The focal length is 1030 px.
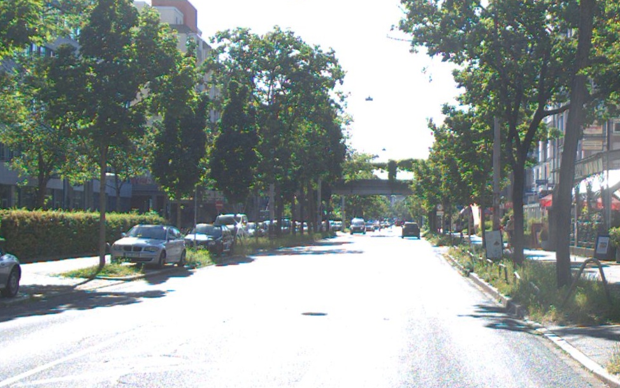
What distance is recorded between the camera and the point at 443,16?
1148 inches

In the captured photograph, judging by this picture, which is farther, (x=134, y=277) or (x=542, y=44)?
(x=134, y=277)

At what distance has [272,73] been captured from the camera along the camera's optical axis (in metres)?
74.7

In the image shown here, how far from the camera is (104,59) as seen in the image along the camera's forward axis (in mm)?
31528

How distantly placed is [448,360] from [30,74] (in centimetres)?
2551

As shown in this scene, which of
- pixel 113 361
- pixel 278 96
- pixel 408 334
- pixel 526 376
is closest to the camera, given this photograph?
pixel 526 376

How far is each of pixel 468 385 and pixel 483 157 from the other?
30.9 metres

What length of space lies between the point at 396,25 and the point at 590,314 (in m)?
14.5

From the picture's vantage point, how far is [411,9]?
27275 millimetres

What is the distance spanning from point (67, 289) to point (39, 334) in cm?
1105

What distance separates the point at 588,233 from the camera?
130ft

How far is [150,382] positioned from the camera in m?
10.3

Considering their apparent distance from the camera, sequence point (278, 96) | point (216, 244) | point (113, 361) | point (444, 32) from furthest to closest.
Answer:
point (278, 96) → point (216, 244) → point (444, 32) → point (113, 361)

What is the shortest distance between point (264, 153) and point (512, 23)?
134 feet

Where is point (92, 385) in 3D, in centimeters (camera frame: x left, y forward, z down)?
(202, 992, 171)

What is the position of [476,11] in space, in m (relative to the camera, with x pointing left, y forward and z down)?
(-4.73, 29.15, -4.95)

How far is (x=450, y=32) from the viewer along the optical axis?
2915cm

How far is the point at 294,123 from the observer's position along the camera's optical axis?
70.8 m

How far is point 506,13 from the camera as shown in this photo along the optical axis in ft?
84.3

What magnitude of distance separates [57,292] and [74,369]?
48.2 feet

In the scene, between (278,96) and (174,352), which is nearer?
(174,352)

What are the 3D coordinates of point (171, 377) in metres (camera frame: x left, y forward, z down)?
(1.37, 10.43, 1.74)

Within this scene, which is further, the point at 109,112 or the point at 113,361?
the point at 109,112
